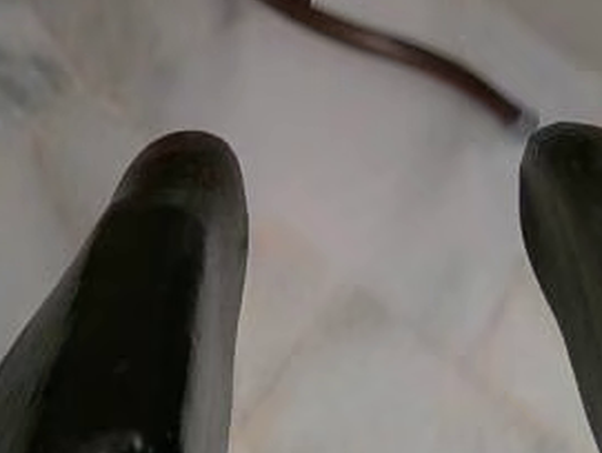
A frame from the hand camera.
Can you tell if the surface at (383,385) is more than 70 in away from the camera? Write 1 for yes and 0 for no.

0

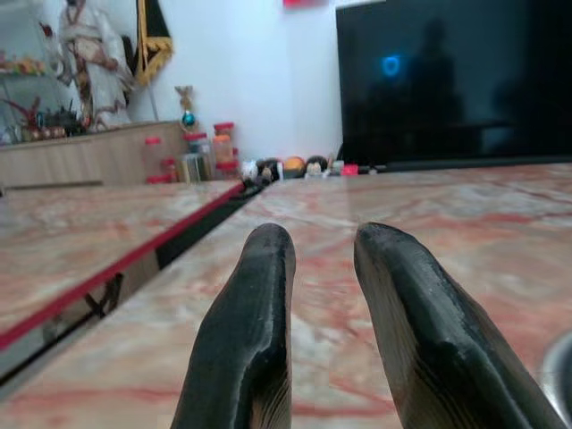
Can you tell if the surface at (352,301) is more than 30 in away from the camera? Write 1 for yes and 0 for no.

0

